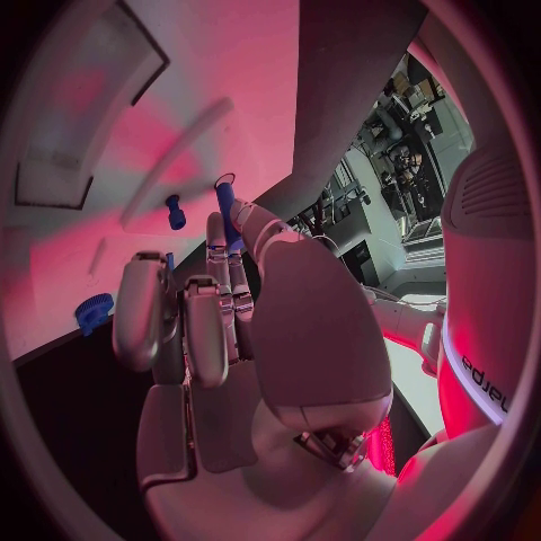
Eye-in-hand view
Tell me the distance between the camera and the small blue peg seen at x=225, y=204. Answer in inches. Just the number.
4.9
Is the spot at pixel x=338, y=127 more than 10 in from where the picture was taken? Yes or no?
no
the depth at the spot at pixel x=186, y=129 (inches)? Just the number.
2.6
